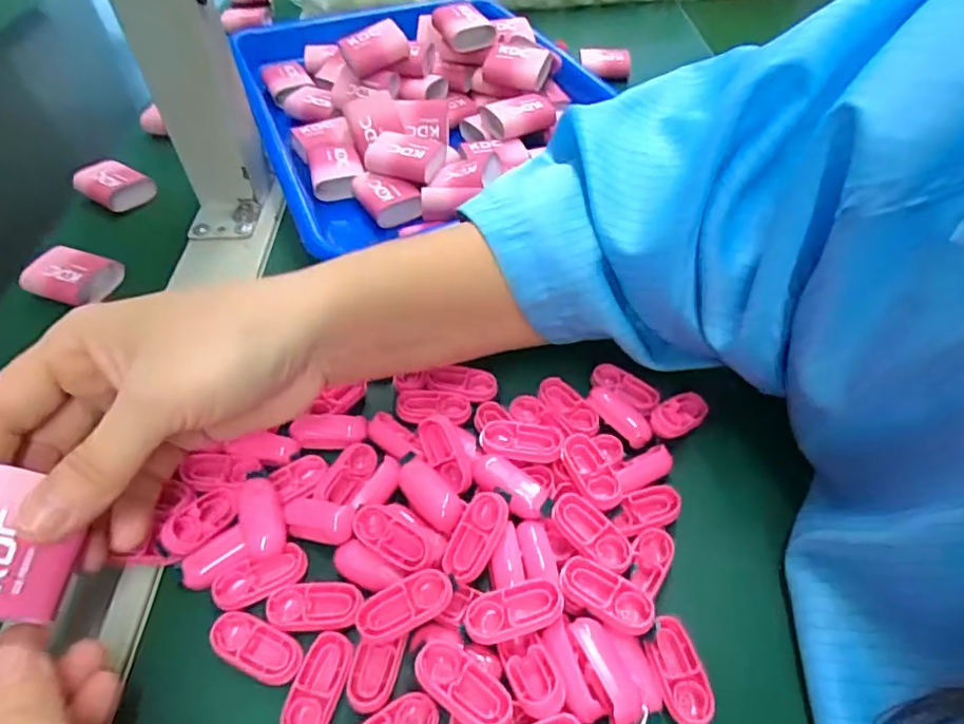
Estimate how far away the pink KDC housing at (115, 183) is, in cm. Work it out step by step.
Endpoints: (81, 168), (148, 203)
Real size ≈ 5.1 cm
Apparent size = sqrt((148 - 81)^2 + (203 - 168)^2) = 76 px
Focal length ≈ 600 px
Depth = focal length * real size / apparent size = 600 * 5.1 / 76 = 40.3 cm
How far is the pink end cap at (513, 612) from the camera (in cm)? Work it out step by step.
Endpoints: (463, 627), (563, 597)
Real size ≈ 3.6 cm
Apparent size = sqrt((563 - 463)^2 + (627 - 597)^2) = 104 px
Depth = focal length * real size / apparent size = 600 * 3.6 / 104 = 20.8 cm
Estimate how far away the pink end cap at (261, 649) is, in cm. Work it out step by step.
Endpoints: (212, 624), (297, 672)
Real size ≈ 3.4 cm
Apparent size = sqrt((297 - 212)^2 + (672 - 624)^2) = 98 px
Depth = focal length * real size / apparent size = 600 * 3.4 / 98 = 20.8 cm
